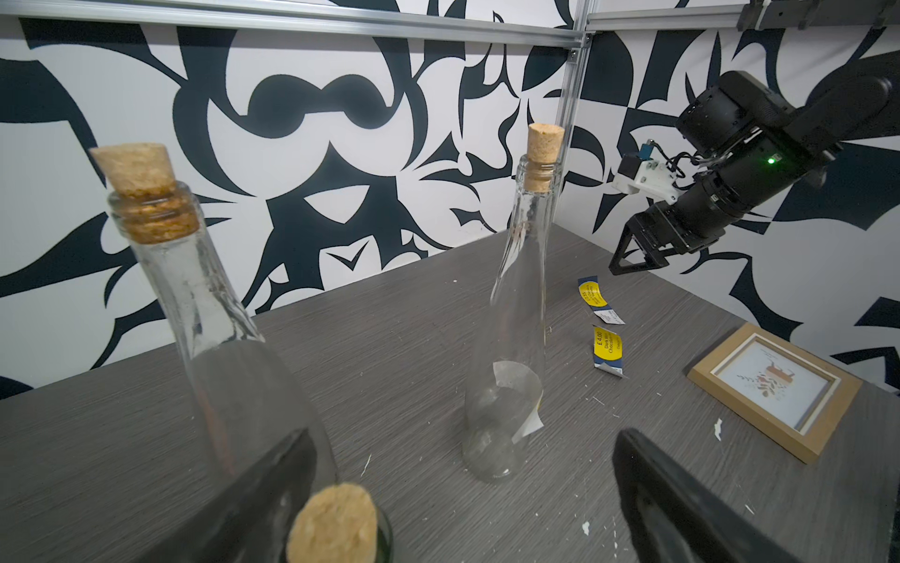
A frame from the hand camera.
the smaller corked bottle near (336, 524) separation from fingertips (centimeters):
3.8
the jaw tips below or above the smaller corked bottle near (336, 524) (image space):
above
